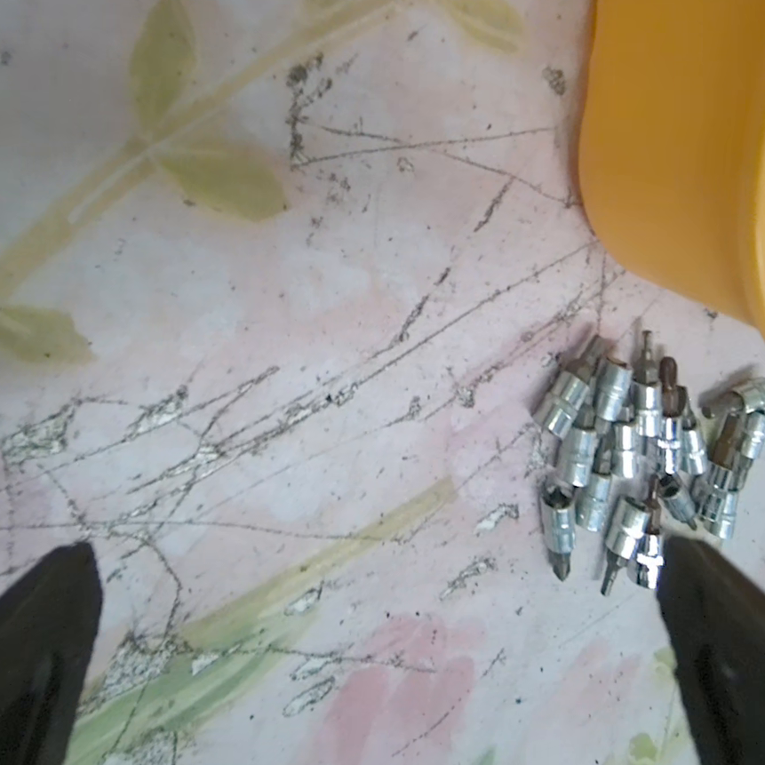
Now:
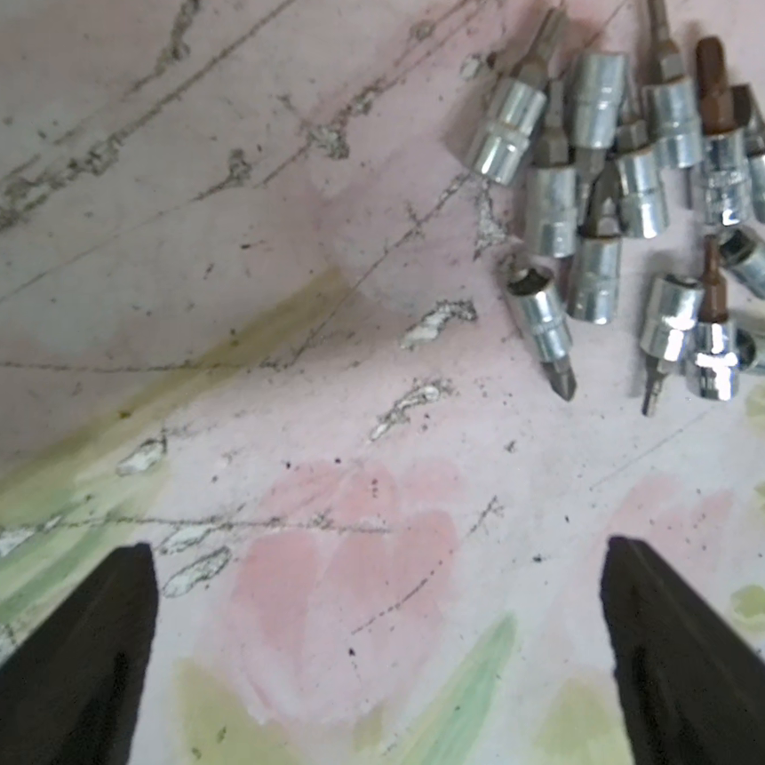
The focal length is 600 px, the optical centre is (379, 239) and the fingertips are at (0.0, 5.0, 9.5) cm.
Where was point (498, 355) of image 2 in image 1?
[525, 543]
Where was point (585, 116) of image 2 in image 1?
[603, 399]
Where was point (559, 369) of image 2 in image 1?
[563, 559]
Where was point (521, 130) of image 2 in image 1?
[574, 406]
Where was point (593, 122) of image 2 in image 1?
[606, 403]
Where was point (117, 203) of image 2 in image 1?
[344, 424]
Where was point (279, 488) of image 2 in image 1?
[377, 632]
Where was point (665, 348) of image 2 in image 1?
[622, 548]
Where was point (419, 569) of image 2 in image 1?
[446, 704]
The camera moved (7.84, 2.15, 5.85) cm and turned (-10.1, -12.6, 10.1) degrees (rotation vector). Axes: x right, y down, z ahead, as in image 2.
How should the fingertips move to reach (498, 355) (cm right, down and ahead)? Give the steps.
Same point in image 1: (525, 543)
Lens distortion: small
Corrected for the turn = (525, 543) rotated by (10.1, 12.6, -10.1) degrees = (704, 399)
Parallax in x = 704 - 498 = 206 px
Pixels from centre = 704 - 379 = 325 px
Depth = (focal length * move right - pixels from centre * move ahead) / parallax = (600 * 7.84 - 325 * 5.85) / 206 = (4704 - 1901.25) / 206 = 2802.75 / 206 = 13.6 cm
Right of the camera = (x - centre x) * depth / focal length = (498 - 379) * 13.6 / 600 = 2.7 cm
Down from the camera = (y - centre y) * depth / focal length = (355 - 239) * 13.6 / 600 = 2.6 cm
Offset = (right, down, depth) - fingertips = (2.7, 2.6, 13.6) - (0.0, 5.0, 9.5) = (2.7, -2.4, 4.1) cm
Between the fingers? no
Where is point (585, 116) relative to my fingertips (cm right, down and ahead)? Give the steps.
Same point in image 1: (603, 399)
Lens distortion: small
Corrected for the turn = (603, 399) rotated by (10.1, 12.6, -10.1) degrees = (779, 245)
Parallax in x = 779 - 585 = 194 px
Pixels from centre = 779 - 379 = 400 px
Depth = (focal length * move right - pixels from centre * move ahead) / parallax = (600 * 7.84 - 400 * 5.85) / 194 = (4704 - 2340) / 194 = 2364 / 194 = 12.2 cm
Right of the camera ≈ 4.2 cm
Down from the camera ≈ -2.3 cm
Offset = (right, down, depth) - fingertips = (4.2, -2.3, 12.2) - (0.0, 5.0, 9.5) = (4.2, -7.3, 2.7) cm
Between the fingers? no
